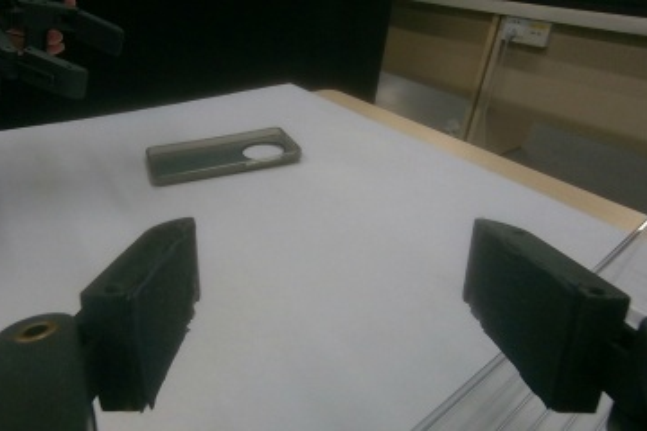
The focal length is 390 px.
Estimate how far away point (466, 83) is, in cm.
174.1
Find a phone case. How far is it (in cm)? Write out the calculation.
Pixel: (218, 155)
Endpoints: (148, 167), (296, 143)
Size in the image = sqrt((296 - 148)^2 + (167 - 143)^2) = 150 px
True size: about 16.9 cm
Distance = focal length * true size / size in the image = 390 * 16.9 / 150 = 43.9 cm
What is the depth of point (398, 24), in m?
1.928
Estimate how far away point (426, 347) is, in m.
0.243
